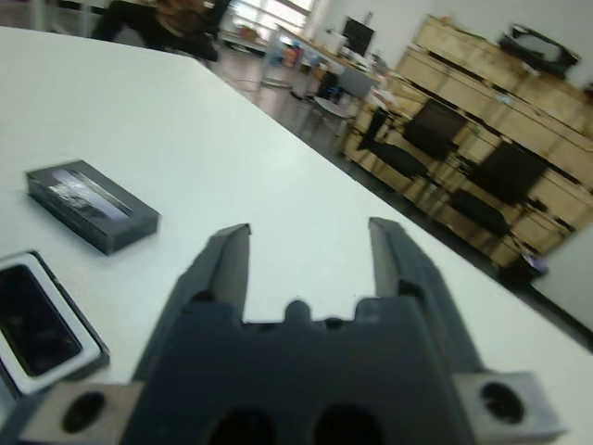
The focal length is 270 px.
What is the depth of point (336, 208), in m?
0.49
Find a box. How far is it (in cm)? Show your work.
Position in the image: (104, 213)
Edges: (40, 169), (139, 238)
Size in pixels = √((139 - 40)² + (238 - 169)²) = 121 px
Physical size ≈ 11.1 cm
Distance from the camera = focal length × physical size / size in pixels = 270 × 11.1 / 121 = 24.8 cm
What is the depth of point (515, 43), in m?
2.01
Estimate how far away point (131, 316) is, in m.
0.21
